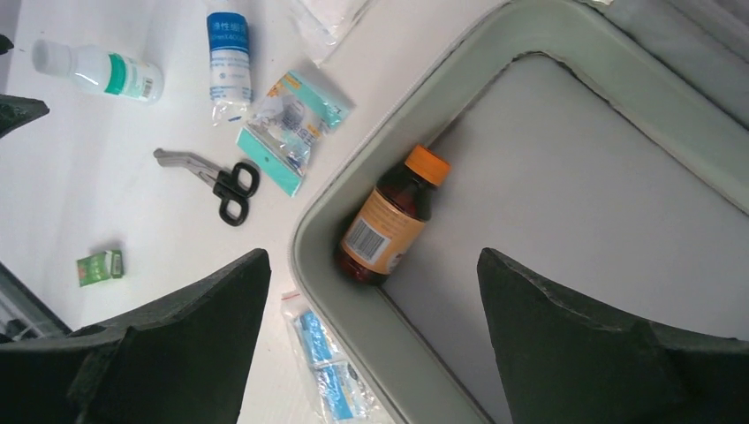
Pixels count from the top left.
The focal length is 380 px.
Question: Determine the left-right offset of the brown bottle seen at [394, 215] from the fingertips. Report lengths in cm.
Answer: right by 1.3 cm

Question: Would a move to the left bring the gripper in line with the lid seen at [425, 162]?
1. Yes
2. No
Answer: 2

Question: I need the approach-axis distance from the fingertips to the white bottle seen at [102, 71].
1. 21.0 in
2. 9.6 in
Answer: 2

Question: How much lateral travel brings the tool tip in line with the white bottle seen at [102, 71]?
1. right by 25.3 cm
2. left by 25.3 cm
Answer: 2

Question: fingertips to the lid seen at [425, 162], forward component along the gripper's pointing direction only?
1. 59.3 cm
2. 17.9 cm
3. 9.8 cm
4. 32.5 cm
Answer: 3

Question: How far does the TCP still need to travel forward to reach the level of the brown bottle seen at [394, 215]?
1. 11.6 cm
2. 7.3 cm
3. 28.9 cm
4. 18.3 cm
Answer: 2

